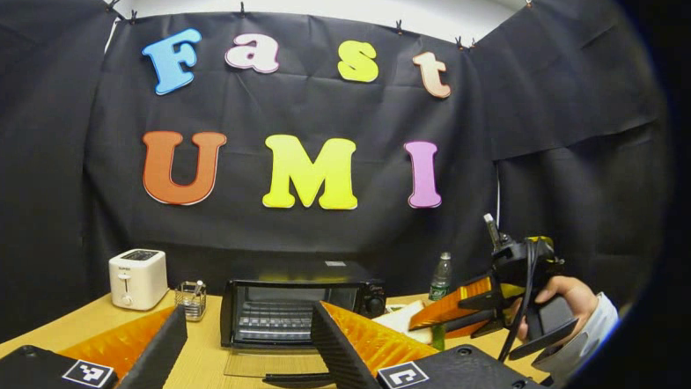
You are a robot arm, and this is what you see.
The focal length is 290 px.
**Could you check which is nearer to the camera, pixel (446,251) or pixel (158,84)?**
pixel (158,84)

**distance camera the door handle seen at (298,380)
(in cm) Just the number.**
34.6

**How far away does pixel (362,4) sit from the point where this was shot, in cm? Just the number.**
129.8

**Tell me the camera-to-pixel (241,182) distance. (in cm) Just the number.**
88.6

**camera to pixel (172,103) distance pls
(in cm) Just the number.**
83.5

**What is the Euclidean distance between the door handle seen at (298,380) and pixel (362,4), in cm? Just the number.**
183.6

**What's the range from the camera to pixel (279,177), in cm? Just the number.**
92.9

